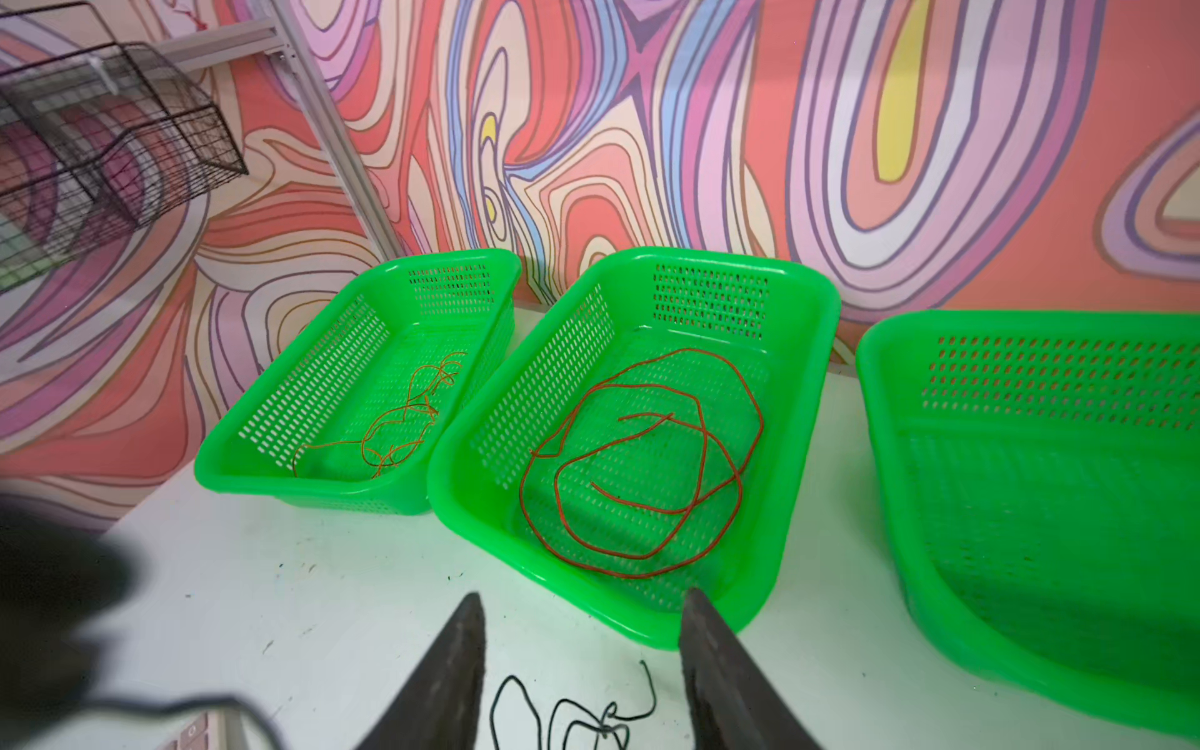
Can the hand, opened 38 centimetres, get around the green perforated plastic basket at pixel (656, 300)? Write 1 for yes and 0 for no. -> 1
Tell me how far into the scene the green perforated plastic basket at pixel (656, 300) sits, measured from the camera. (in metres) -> Approximately 0.542 metres.
